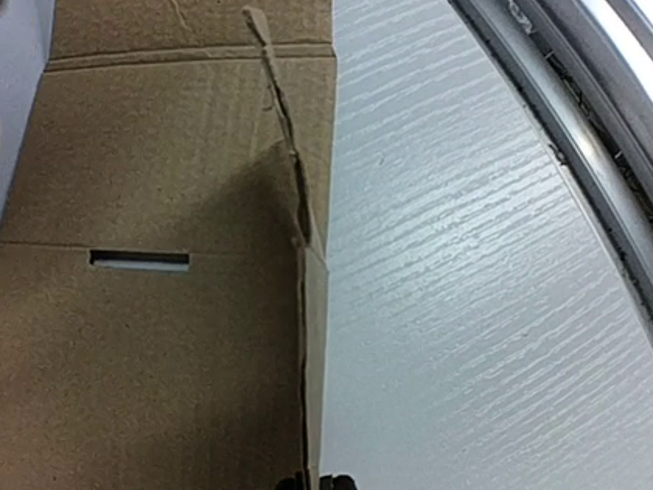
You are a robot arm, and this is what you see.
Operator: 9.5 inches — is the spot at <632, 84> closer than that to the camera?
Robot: Yes
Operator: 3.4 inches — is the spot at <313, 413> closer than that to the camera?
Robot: No
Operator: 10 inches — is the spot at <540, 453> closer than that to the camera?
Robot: Yes
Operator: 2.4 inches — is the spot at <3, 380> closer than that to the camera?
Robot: No
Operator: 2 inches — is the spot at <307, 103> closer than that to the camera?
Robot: No
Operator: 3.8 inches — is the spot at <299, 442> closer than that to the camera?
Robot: No
